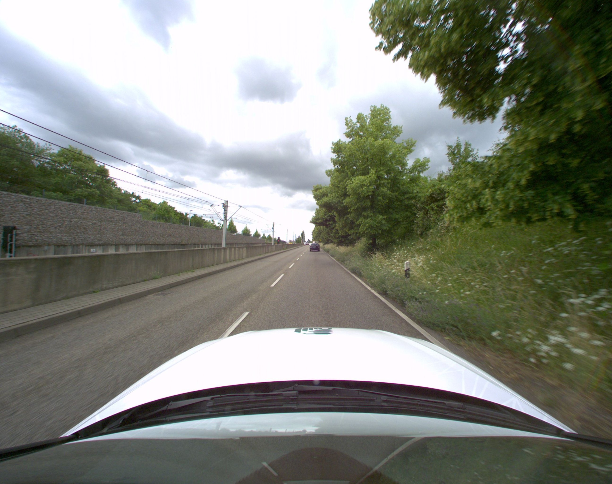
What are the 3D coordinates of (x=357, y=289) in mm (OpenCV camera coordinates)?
(1524, 1577, 7469)

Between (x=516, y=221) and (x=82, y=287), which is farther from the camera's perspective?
(x=82, y=287)

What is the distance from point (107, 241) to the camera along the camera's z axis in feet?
56.1

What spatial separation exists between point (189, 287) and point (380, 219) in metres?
10.6

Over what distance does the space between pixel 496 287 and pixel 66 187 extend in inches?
1582

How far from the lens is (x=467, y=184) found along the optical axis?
13.0 ft

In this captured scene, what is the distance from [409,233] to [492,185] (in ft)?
39.3

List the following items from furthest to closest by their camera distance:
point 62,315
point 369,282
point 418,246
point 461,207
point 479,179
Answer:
1. point 418,246
2. point 369,282
3. point 62,315
4. point 461,207
5. point 479,179

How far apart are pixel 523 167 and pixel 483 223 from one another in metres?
1.08

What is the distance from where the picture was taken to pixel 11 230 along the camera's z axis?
10.9m

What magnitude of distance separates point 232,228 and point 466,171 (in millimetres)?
65308

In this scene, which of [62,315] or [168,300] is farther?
[168,300]

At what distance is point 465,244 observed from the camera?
9.03m

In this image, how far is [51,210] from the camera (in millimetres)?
13516

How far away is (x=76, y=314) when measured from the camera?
4.78m

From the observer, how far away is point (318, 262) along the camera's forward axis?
1764 cm

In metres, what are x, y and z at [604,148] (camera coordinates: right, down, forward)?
(3.85, -1.18, 2.99)

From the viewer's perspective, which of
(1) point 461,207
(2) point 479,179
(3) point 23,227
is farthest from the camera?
(3) point 23,227

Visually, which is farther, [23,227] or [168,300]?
[23,227]

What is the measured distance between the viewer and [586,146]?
3.42 m

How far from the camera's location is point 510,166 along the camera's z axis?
11.0 feet

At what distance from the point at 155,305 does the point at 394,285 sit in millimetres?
5945

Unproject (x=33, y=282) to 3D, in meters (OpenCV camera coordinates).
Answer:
(-5.83, 0.86, 4.83)
